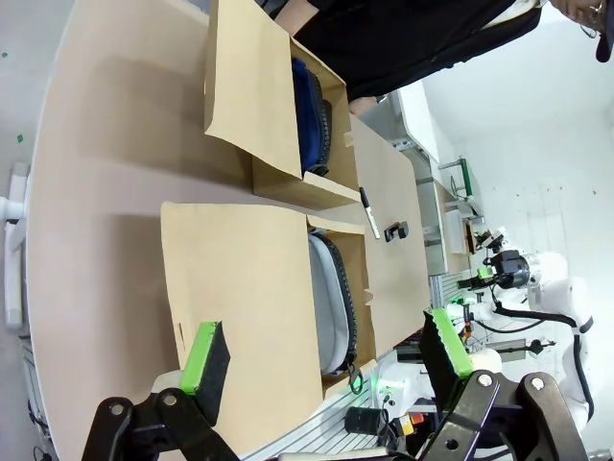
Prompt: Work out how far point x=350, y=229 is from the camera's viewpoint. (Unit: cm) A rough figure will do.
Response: around 55 centimeters

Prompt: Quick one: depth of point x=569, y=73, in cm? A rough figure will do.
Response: around 206 centimeters

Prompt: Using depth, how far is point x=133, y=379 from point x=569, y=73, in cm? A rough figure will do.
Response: around 329 centimeters

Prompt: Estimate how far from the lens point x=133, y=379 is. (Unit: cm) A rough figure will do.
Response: around 30 centimeters

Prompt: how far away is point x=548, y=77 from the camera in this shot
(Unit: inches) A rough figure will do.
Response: around 86 inches

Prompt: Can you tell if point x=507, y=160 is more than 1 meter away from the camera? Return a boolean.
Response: true

